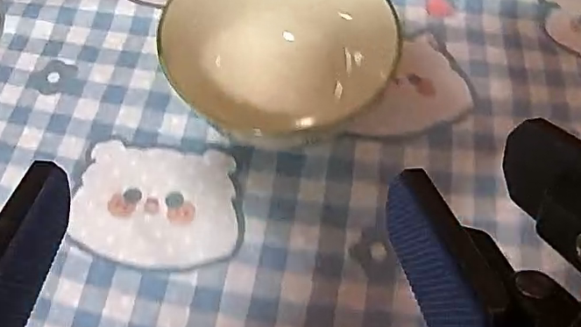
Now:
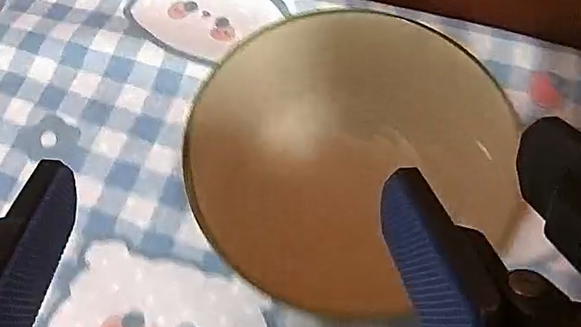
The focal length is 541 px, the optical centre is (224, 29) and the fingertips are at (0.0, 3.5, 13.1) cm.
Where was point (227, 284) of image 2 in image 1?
[200, 158]
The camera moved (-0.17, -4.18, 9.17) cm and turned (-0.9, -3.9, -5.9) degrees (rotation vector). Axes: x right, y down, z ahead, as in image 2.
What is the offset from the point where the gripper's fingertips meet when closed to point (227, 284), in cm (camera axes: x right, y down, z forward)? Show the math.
In image 1: (200, 158)
Lens distortion: too large to triangulate
Depth by eye: about 21.9 cm
Right of the camera: about 0.1 cm
Down from the camera: about 11.2 cm
From the fingertips = (right, down, depth) - fingertips = (0.1, 11.2, 21.9) - (0.0, 3.5, 13.1) = (0.1, 7.7, 8.8) cm
Between the fingers? no
